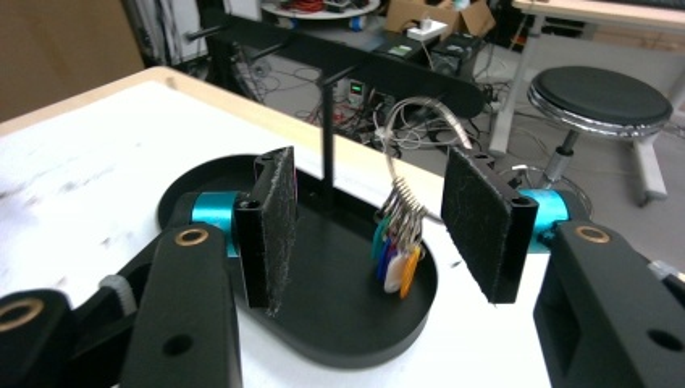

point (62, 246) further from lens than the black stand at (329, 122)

Yes.

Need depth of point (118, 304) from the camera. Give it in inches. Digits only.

2.7

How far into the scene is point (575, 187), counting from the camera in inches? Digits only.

47.0

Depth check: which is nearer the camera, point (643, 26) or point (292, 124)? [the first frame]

point (292, 124)

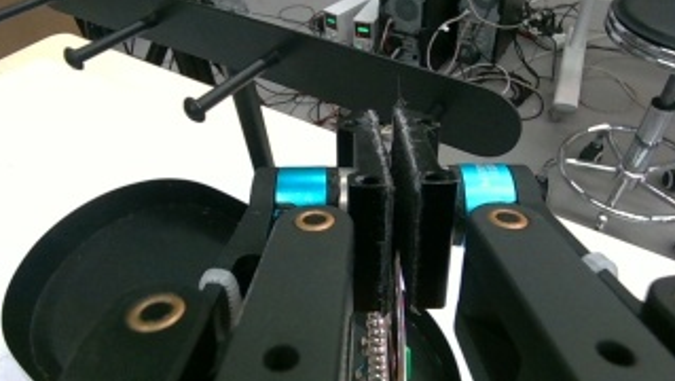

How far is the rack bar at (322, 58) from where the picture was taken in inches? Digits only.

6.3

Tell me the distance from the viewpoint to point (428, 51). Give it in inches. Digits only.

59.5

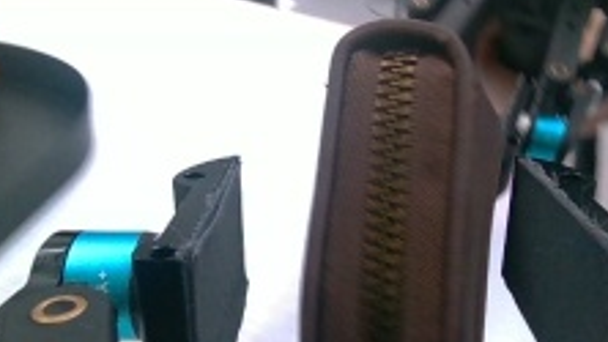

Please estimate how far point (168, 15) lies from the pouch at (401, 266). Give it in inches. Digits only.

19.2

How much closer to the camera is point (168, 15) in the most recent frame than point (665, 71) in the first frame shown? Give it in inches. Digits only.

31.7

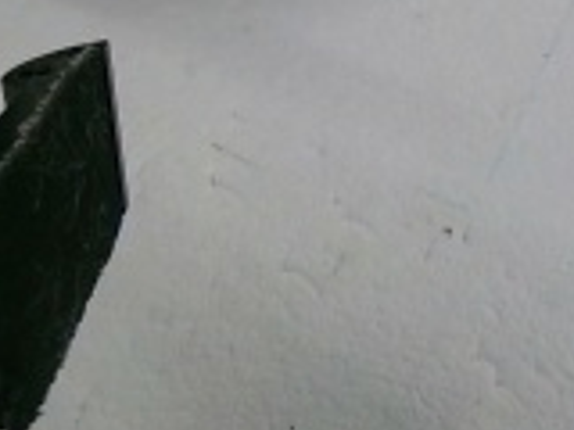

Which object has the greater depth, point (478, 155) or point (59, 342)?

point (478, 155)

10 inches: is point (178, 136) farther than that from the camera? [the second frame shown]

Yes.

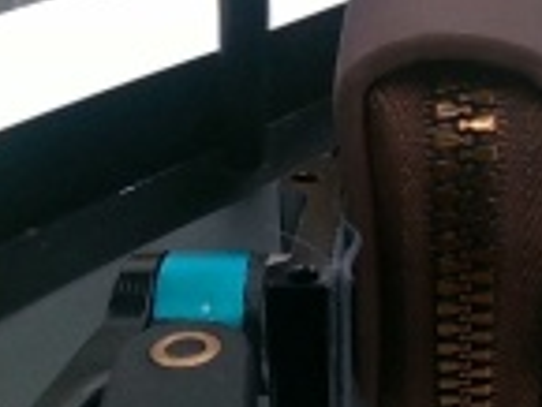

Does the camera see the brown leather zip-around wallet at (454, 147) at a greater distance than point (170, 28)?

No.

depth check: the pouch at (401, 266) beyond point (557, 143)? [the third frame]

No.

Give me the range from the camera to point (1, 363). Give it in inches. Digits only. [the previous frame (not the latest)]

3.1

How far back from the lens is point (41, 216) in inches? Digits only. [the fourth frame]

3.4

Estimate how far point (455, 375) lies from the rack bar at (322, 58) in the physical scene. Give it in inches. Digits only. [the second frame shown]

6.8

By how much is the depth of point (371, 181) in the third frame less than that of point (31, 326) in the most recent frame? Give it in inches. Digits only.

3.1

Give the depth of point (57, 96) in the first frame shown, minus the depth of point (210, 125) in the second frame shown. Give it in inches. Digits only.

45.7

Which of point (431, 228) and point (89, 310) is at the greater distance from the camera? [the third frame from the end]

point (431, 228)

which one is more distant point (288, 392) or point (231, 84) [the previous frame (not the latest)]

point (231, 84)

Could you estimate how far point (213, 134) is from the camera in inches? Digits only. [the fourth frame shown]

7.8

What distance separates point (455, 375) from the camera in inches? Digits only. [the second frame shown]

9.2

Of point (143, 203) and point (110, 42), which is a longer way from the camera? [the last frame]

point (110, 42)

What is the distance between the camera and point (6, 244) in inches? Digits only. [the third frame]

11.3

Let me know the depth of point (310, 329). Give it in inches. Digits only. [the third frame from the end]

4.2

